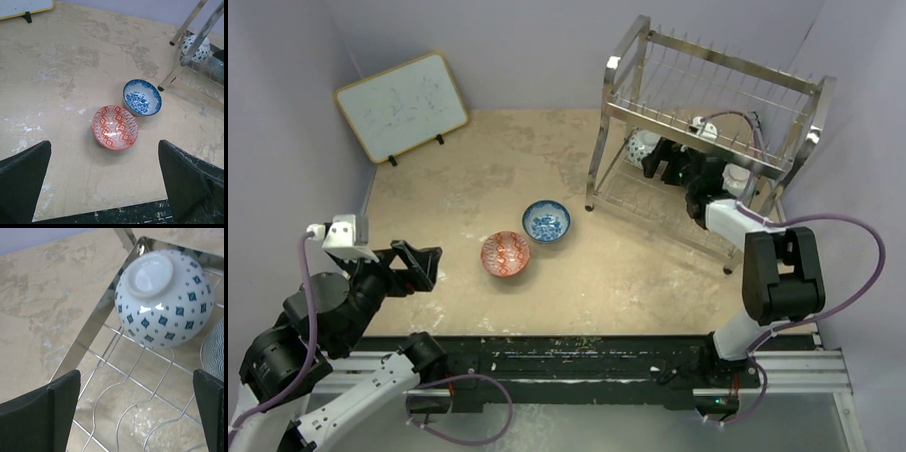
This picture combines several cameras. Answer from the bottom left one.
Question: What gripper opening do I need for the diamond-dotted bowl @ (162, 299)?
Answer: About 10.2 cm

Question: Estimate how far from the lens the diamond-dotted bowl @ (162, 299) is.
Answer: About 18.9 cm

